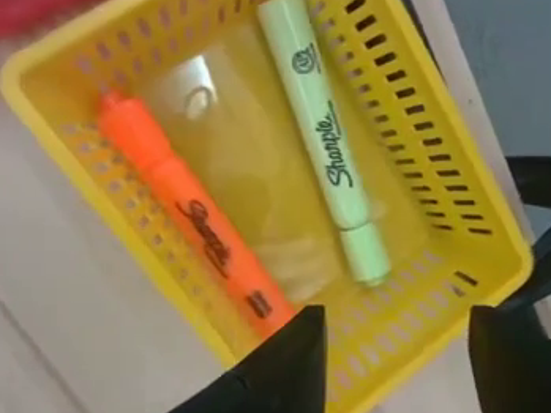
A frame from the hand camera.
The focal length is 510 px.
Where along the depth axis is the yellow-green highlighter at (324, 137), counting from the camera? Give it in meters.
Looks like 0.204m.
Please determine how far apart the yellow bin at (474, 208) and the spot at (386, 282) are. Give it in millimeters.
Close to 53mm.
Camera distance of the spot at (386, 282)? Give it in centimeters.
I'd say 22.0cm.
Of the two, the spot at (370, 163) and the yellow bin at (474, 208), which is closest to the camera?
The yellow bin at (474, 208) is nearer the lens.
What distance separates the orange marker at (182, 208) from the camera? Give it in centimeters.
Looks like 19.5cm.
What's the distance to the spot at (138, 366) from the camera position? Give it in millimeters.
It's roughly 219mm from the lens.
